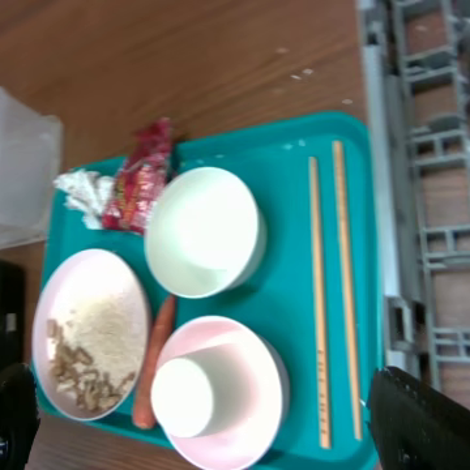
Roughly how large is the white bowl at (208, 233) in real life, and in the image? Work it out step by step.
Real size ≈ 11.4 cm
Edges: (183, 174), (221, 289)
Size in pixels = √((221 - 183)² + (289 - 174)²) = 121 px
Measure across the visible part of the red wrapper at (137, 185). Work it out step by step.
Real size ≈ 13.1 cm
Edges: (118, 229), (168, 118)
Size in pixels = √((168 - 118)² + (229 - 118)²) = 122 px
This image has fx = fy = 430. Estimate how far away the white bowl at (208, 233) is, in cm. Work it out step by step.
Depth = focal length × real size / size in pixels = 430 × 11.4 / 121 = 40.5 cm
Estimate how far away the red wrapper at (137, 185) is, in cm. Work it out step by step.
Depth = focal length × real size / size in pixels = 430 × 13.1 / 122 = 46.2 cm
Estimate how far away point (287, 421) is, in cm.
34.8
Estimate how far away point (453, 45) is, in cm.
32.4
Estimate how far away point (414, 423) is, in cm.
7.6
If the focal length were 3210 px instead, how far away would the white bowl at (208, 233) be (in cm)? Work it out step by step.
Depth = focal length × real size / size in pixels = 3210 × 11.4 / 121 = 302.4 cm
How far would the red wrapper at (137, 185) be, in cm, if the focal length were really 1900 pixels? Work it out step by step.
Depth = focal length × real size / size in pixels = 1900 × 13.1 / 122 = 204.0 cm
